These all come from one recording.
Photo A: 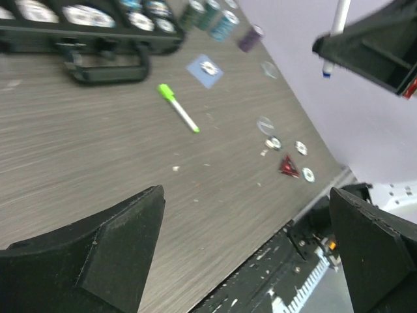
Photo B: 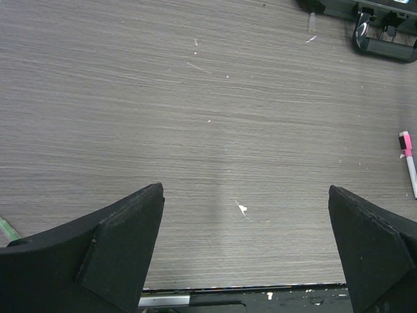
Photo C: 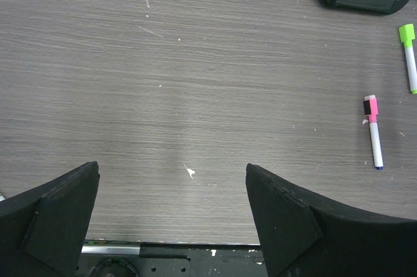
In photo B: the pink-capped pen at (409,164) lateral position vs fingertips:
259 millimetres to the right
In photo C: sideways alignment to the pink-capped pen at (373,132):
299 millimetres to the right
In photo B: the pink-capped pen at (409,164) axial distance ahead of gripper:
199 millimetres
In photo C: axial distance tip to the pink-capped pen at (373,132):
165 millimetres
